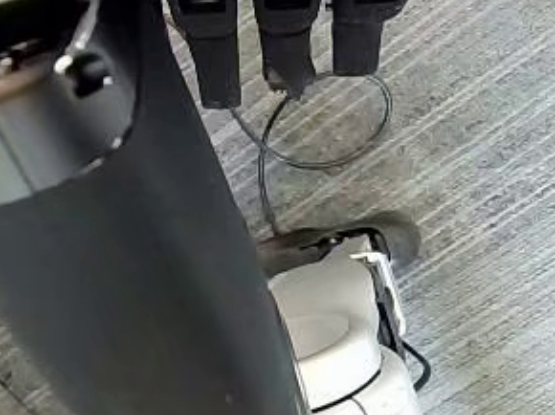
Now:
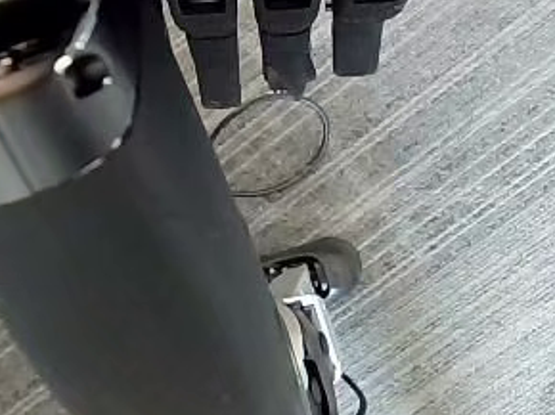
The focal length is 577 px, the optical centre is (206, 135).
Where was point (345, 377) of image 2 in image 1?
[405, 344]
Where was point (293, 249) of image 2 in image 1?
[353, 221]
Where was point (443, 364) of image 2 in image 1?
[498, 340]
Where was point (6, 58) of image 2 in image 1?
on the gripper
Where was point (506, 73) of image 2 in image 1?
out of view
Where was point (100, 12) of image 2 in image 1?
on the gripper
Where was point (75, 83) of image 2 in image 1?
on the gripper
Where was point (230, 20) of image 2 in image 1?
on the gripper
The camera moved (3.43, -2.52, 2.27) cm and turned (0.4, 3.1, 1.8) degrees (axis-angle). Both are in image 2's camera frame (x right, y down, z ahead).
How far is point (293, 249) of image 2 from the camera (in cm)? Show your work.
In image 1: (353, 221)
Lens distortion: small
Without the rotation = (353, 221) rotated by (-0.4, -3.1, -1.8) degrees = (323, 220)
Parallax in x = 323 - 293 = 30 px
Pixels from centre = 323 - 206 = 117 px
Depth = (focal length * move right - pixels from centre * move ahead) / parallax = (577 * 3.43 - 117 * 2.27) / 30 = (1979.11 - 265.59) / 30 = 1713.52 / 30 = 57.1 cm
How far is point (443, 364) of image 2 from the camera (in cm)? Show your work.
In image 1: (498, 340)
Lens distortion: small
Without the rotation = (498, 340) rotated by (-0.4, -3.1, -1.8) degrees = (467, 331)
Parallax in y = 331 - 364 = -33 px
Pixels from centre = 331 - 135 = 196 px
Depth = (focal length * move down - pixels from centre * move ahead) / parallax = (577 * (-2.52) - 196 * 2.27) / (-33) = (-1454.04 - 444.92) / (-33) = -1898.96 / (-33) = 57.5 cm
